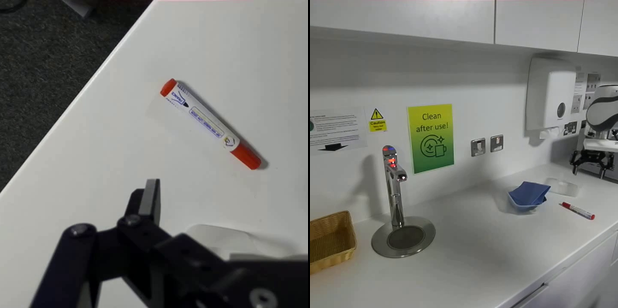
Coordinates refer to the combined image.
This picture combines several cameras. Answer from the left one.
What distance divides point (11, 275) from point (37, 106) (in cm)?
95.9

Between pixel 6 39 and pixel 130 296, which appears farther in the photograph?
pixel 6 39

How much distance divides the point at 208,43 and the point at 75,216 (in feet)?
0.794

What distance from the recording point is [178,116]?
1.064 feet

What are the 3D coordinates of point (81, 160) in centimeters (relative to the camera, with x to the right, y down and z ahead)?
(-7.7, 0.6, 34.6)

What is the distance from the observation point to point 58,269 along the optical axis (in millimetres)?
94

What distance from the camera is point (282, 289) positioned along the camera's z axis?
0.077 m

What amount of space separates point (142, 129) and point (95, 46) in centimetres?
93.1

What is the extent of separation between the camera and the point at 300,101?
31.3 cm

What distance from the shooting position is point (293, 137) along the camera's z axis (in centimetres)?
33.0

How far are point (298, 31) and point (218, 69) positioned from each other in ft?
0.274

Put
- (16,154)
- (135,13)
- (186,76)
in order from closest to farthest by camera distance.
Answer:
(186,76)
(135,13)
(16,154)

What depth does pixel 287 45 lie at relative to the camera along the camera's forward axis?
0.961ft

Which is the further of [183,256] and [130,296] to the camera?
[130,296]

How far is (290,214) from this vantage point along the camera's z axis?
14.47 inches

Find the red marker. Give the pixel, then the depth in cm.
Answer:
(206, 122), 32.4 cm

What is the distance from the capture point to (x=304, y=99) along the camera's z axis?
313 millimetres

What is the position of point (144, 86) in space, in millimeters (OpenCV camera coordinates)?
(-9, -67, 313)
